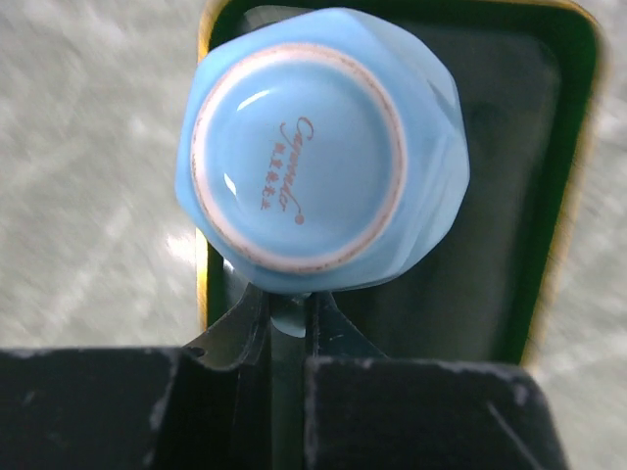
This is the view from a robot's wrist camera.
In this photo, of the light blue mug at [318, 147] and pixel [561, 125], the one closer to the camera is the light blue mug at [318, 147].
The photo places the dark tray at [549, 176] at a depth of 19.9 cm.
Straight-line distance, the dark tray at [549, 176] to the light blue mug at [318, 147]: 16.9 cm.
